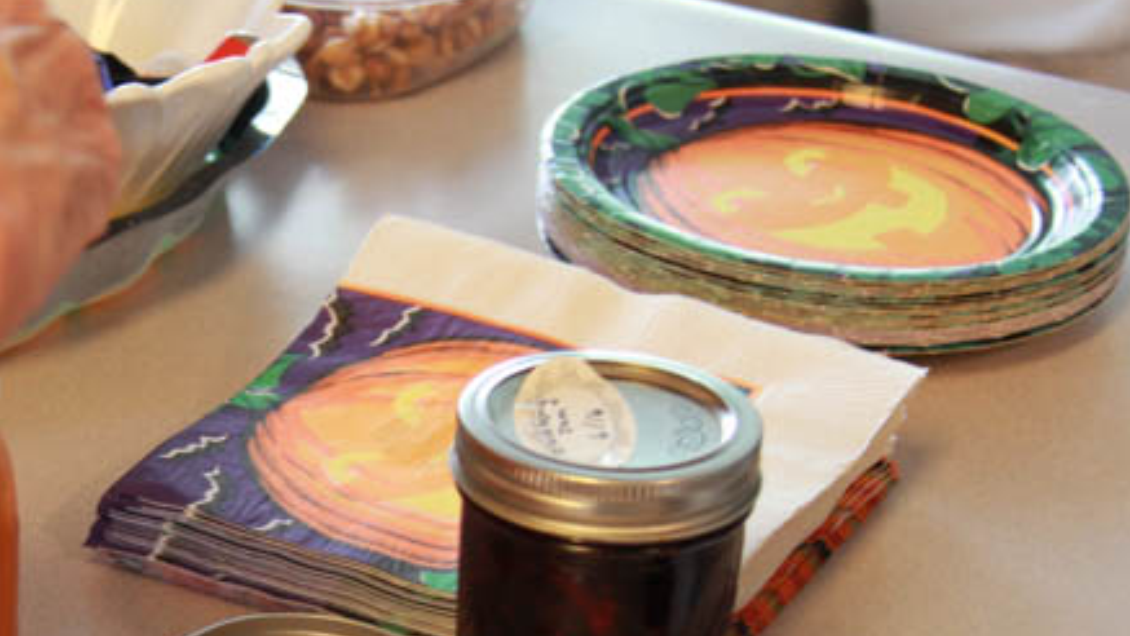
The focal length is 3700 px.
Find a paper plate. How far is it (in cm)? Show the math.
Pixel: (836, 200)
Endpoints: (541, 164), (1126, 236)
Size in the image = √((1126 - 541)² + (236 - 164)²) = 589 px
Actual size ≈ 18.2 cm
Distance from the camera = focal length · actual size / size in the image = 3700 · 18.2 / 589 = 114.3 cm
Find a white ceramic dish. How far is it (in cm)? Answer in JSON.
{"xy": [140, 29], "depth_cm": 120.4}
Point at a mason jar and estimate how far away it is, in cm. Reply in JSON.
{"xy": [596, 583], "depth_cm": 85.6}
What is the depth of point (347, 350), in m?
1.051
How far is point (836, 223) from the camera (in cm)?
113.6
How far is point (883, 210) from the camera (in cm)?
114.4
